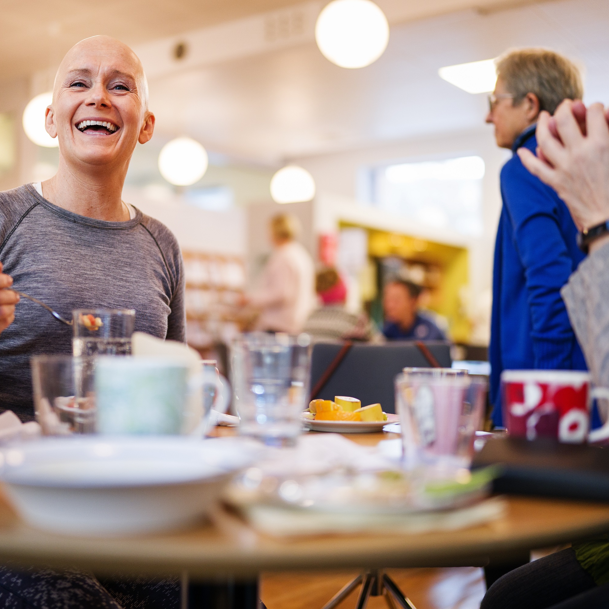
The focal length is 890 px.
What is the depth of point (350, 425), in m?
1.208
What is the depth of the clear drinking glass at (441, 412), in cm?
89.7
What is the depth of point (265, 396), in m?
0.904
